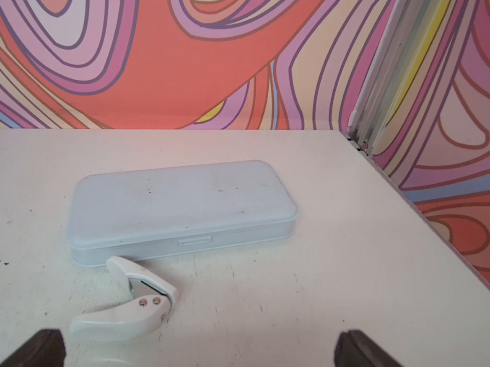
(1) How far to go forward till I'm level with the white clip at column 125, row 322? (Unit: cm) Roughly is fine. Tell me briefly.
Solution: Looks like 6 cm.
(2) Ignoring left-right and up-down, how far ahead of the fingers along the approach axis is the white case at column 144, row 214? (Unit: cm) Roughly is fine. Answer in a sentence.
Solution: The white case at column 144, row 214 is 14 cm ahead.
(3) Is the white clip at column 125, row 322 on the gripper's right or left side? Tell me briefly.
Solution: My answer: left.
